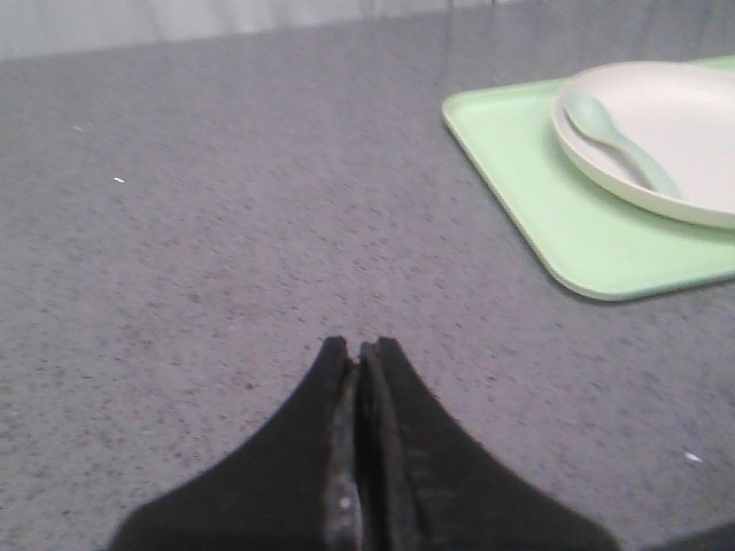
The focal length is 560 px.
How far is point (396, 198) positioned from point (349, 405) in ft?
1.21

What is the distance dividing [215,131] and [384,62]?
0.21 metres

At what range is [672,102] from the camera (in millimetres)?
538

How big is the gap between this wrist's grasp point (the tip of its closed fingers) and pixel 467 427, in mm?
197

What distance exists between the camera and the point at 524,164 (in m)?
0.47

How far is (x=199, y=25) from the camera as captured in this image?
68.9cm

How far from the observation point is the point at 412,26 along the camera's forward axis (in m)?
0.70

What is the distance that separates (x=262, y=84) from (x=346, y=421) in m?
0.56

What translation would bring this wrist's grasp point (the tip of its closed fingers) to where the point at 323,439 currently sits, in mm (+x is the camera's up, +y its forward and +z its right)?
(9, -43, -5)

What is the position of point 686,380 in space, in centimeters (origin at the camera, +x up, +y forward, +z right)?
(-7.1, 31.6, 17.6)

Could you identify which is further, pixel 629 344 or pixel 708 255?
pixel 708 255

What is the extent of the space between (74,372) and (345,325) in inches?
6.23

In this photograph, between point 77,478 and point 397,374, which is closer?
point 397,374

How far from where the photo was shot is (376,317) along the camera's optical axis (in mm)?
355

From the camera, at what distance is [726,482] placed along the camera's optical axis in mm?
273

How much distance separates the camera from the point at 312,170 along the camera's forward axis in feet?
1.57

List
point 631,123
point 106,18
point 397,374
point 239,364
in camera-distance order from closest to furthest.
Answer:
point 397,374 < point 239,364 < point 631,123 < point 106,18

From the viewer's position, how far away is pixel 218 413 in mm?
306

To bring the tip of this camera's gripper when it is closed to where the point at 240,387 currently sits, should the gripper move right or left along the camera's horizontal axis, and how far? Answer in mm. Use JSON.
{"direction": "left", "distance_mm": 71}

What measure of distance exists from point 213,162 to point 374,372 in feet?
1.40

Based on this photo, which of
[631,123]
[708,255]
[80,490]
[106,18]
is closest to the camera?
[80,490]

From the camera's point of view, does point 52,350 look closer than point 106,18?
Yes

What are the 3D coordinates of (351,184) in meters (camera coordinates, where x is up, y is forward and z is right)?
(0.056, 0.462, -0.013)

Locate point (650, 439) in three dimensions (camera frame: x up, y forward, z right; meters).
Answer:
(-0.095, 0.290, 0.143)

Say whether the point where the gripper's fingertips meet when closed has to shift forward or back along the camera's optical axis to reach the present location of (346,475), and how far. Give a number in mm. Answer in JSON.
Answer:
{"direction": "back", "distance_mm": 52}

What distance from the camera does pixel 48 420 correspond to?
305mm

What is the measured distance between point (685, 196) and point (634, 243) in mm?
74
